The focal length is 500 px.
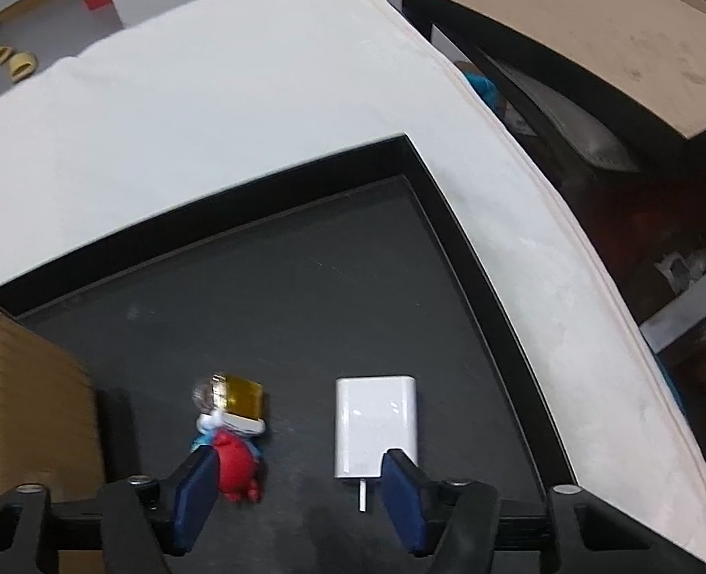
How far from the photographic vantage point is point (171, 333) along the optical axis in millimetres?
256

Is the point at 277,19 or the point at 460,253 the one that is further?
the point at 277,19

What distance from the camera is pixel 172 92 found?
386 millimetres

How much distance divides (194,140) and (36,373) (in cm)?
22.1

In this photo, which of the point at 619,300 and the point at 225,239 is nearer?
the point at 619,300

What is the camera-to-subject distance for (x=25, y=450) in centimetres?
15.3

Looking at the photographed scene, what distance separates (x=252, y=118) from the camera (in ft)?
1.142

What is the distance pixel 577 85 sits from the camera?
326mm

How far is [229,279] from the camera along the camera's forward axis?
0.880 ft

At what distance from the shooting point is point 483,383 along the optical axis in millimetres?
226

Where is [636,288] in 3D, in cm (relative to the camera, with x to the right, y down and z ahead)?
(33.9, -0.7, 53.6)

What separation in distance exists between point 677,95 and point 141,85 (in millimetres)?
469

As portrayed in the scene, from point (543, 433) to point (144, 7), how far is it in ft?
4.772

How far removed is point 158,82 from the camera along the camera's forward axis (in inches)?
15.80

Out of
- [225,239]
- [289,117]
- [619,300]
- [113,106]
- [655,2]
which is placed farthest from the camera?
[655,2]

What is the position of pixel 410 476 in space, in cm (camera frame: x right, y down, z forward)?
(1.3, 4.0, 10.2)

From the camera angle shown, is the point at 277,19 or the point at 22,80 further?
the point at 22,80

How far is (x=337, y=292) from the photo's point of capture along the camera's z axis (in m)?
0.257

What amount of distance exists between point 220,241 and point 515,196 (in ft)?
0.559

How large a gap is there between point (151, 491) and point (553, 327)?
19.9 centimetres

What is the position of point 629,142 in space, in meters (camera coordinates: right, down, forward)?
(0.198, -0.106, 0.312)

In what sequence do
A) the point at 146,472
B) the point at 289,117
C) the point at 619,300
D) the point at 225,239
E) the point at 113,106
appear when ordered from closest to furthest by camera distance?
the point at 146,472
the point at 619,300
the point at 225,239
the point at 289,117
the point at 113,106

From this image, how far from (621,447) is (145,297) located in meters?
0.259
